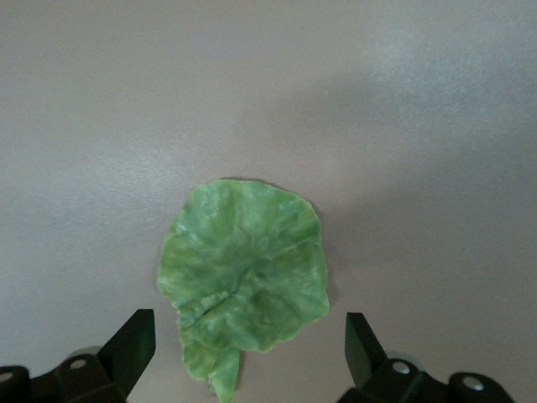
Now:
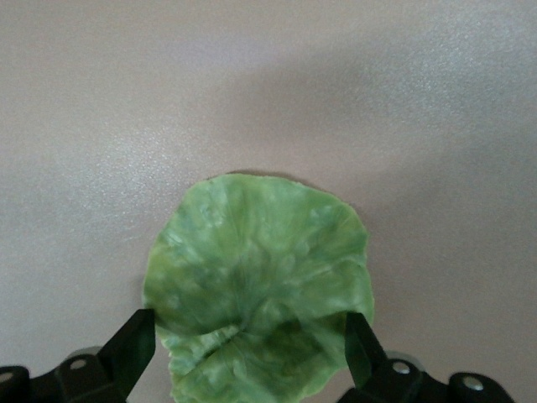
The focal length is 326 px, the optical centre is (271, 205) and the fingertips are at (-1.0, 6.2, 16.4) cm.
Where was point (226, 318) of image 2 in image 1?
[219, 284]
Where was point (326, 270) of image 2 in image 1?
[292, 248]
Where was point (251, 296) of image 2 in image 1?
[238, 267]
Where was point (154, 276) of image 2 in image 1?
[167, 256]
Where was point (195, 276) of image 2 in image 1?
[196, 254]
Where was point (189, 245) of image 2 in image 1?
[192, 232]
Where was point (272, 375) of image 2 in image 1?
[253, 323]
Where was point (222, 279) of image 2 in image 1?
[217, 255]
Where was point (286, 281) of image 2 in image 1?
[263, 256]
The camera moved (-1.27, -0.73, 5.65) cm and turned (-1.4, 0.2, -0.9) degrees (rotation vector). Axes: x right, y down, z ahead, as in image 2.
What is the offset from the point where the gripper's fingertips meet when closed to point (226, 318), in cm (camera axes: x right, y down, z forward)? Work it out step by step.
Same point in image 1: (219, 284)
Lens distortion: small
With the camera's turn undone = (219, 284) rotated by (1.4, -0.2, 0.9) degrees = (217, 275)
Parallax in y = 275 - 318 = -43 px
Pixels from centre = 275 - 205 = 70 px
Depth = (focal length × move down - pixels from centre × move ahead) / parallax = (326 × (-0.73) - 70 × 5.65) / (-43) = (-237.98 - 395.5) / (-43) = -633.48 / (-43) = 14.7 cm
Right of the camera = (x - centre x) × depth / focal length = (226 - 271) × 14.7 / 326 = -2.0 cm
Down from the camera = (y - centre y) × depth / focal length = (318 - 205) × 14.7 / 326 = 5.1 cm
Offset = (right, down, depth) - fingertips = (-2.0, 5.1, 14.7) - (-1.0, 6.2, 16.4) = (-1.0, -1.1, -1.7) cm
Between the fingers? maybe
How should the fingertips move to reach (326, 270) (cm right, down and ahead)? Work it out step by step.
Same point in image 1: (292, 248)
Lens distortion: small
With the camera's turn undone = (292, 248) rotated by (1.4, -0.2, 0.9) degrees = (290, 240)
Parallax in x = 290 - 326 = -36 px
Pixels from centre = 290 - 271 = 19 px
Depth = (focal length × move right - pixels from centre × move ahead) / parallax = (326 × (-1.27) - 19 × 5.65) / (-36) = (-414.02 - 107.35) / (-36) = -521.37 / (-36) = 14.5 cm
Right of the camera = (x - centre x) × depth / focal length = (326 - 271) × 14.5 / 326 = 2.4 cm
Down from the camera = (y - centre y) × depth / focal length = (270 - 205) × 14.5 / 326 = 2.9 cm
Offset = (right, down, depth) - fingertips = (2.4, 2.9, 14.5) - (-1.0, 6.2, 16.4) = (3.4, -3.3, -1.9) cm
Between the fingers? no
